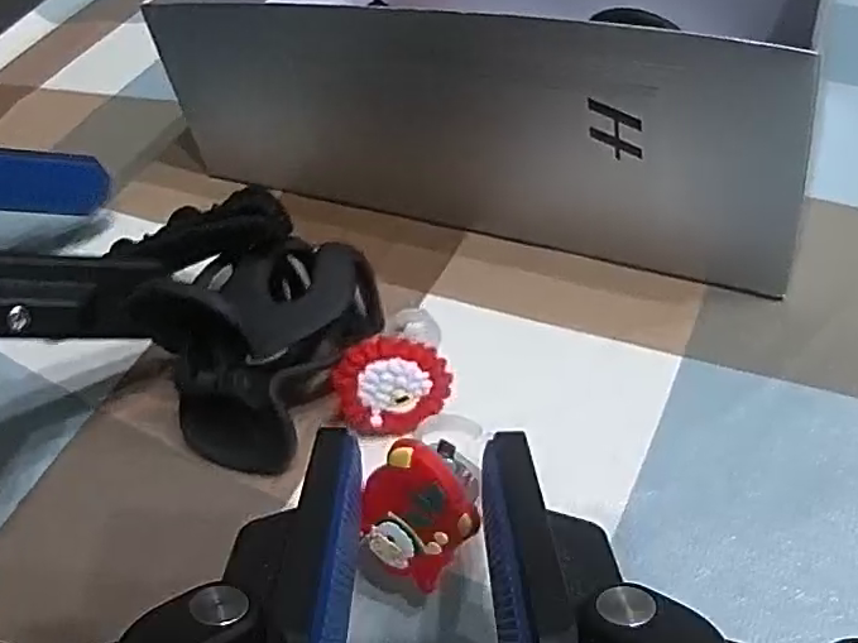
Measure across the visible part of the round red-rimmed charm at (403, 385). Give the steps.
Actual size ~ 2.5 cm
Endpoints: (329, 381), (452, 388)
Size in pixels = sqrt((452 - 329)**2 + (388 - 381)**2) = 123 px
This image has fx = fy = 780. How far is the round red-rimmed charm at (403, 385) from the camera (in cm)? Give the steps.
Depth = focal length * actual size / size in pixels = 780 * 2.5 / 123 = 15.9 cm
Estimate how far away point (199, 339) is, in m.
0.16
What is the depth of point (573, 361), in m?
0.17
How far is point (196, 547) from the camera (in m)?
0.15
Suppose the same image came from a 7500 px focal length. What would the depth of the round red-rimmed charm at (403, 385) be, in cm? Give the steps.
Depth = focal length * actual size / size in pixels = 7500 * 2.5 / 123 = 152.4 cm
